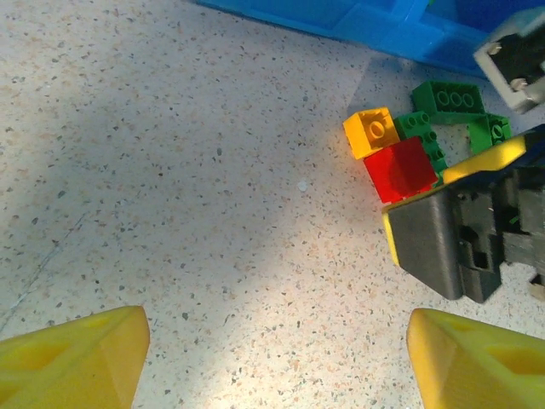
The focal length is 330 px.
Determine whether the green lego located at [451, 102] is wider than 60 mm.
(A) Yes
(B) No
(B) No

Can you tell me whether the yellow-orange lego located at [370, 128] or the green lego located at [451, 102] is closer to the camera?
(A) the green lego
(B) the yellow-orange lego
(B) the yellow-orange lego

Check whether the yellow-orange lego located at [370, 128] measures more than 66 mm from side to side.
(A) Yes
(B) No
(B) No

